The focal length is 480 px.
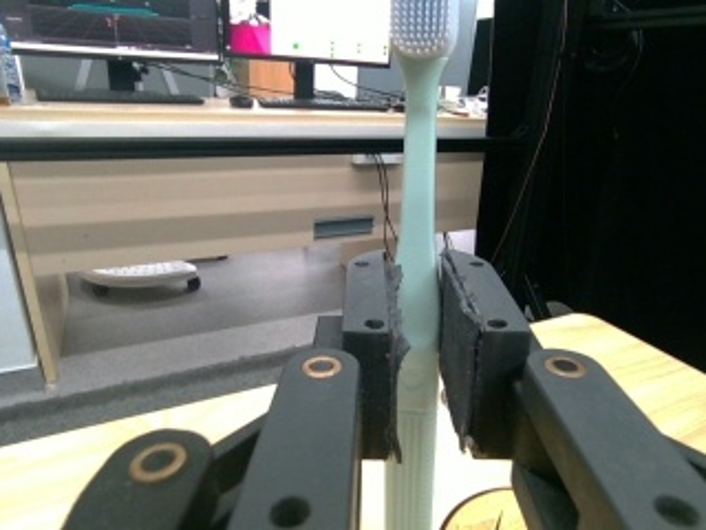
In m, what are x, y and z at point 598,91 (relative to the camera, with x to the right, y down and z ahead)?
(0.660, -0.465, 1.260)

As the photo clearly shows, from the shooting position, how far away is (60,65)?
1.594 metres

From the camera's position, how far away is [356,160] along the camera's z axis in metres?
1.459

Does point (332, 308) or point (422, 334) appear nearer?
point (422, 334)

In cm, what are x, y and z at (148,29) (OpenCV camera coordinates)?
(-62.5, -72.1, 147.8)

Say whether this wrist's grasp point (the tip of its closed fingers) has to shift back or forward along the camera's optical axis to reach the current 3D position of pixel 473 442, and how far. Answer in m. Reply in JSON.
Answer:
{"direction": "back", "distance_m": 0.031}

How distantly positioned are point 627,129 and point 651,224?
0.260 meters

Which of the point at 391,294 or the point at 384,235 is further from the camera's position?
the point at 384,235

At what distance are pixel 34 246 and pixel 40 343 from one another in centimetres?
27.3

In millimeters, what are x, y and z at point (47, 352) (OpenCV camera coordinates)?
(-837, 239, 1328)

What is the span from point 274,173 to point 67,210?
0.539m

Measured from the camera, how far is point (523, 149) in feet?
4.354

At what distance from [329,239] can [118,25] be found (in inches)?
35.47

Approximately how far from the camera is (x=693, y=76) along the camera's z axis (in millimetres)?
1067

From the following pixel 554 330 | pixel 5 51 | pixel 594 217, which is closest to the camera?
pixel 554 330

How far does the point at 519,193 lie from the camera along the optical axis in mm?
1356

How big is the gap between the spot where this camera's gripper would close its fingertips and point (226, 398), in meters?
0.329

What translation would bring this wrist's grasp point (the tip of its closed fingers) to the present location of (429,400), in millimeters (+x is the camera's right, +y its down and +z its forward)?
(5, 25, 0)

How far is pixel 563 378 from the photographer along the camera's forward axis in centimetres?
6.8

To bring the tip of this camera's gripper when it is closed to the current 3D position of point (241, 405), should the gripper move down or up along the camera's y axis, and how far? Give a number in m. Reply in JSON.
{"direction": "down", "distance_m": 0.107}

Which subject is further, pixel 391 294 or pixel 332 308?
pixel 332 308

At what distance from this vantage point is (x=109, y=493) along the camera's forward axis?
0.051m

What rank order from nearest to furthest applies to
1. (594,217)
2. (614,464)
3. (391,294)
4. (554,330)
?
(614,464) → (391,294) → (554,330) → (594,217)

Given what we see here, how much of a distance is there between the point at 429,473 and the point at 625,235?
4.541 ft

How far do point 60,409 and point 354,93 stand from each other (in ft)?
4.642

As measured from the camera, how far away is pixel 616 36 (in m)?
1.189

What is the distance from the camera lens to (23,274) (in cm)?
123.1
